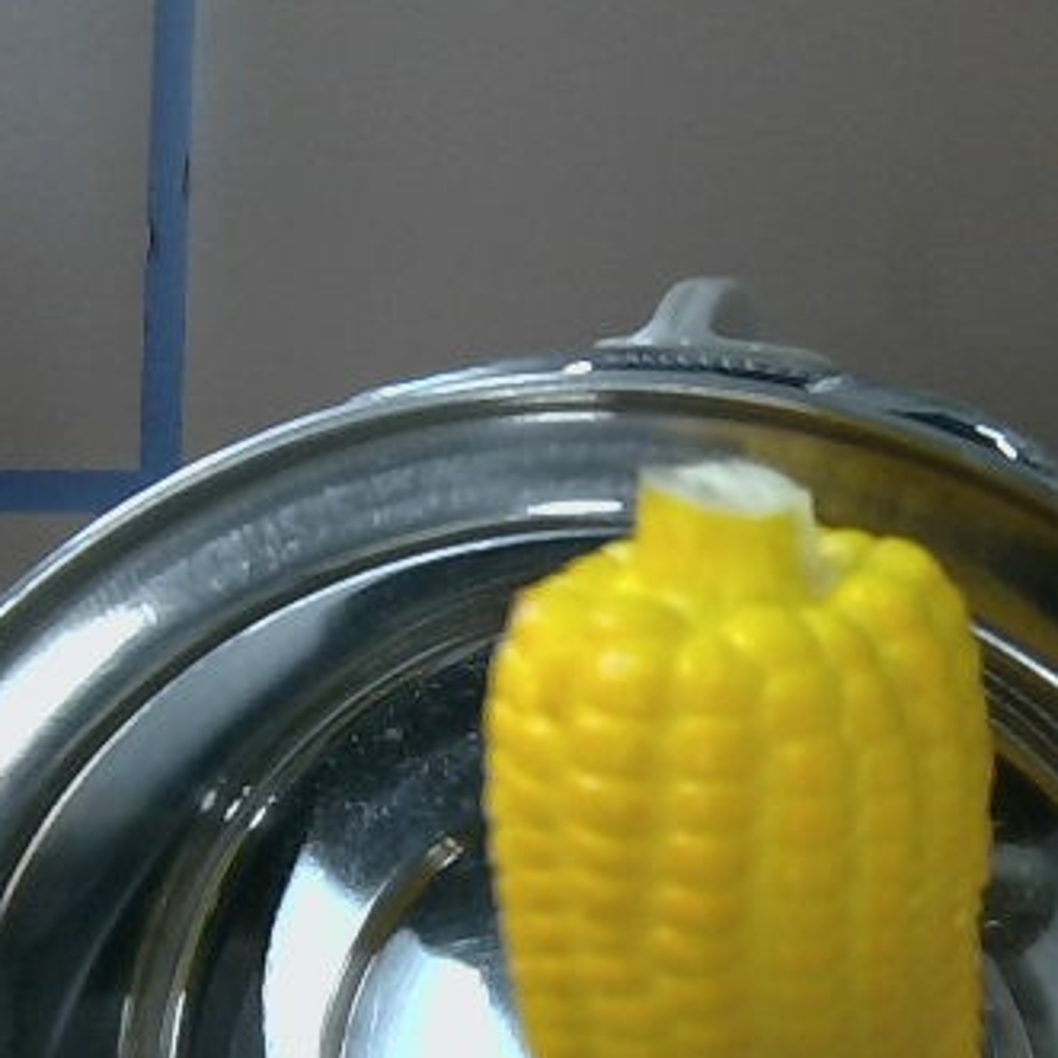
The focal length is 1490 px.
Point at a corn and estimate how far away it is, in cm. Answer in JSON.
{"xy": [739, 739], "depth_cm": 14.5}
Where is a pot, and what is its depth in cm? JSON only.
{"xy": [135, 947], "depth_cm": 24.9}
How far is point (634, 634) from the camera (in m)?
0.15
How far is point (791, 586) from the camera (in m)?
0.15
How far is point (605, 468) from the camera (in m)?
0.19
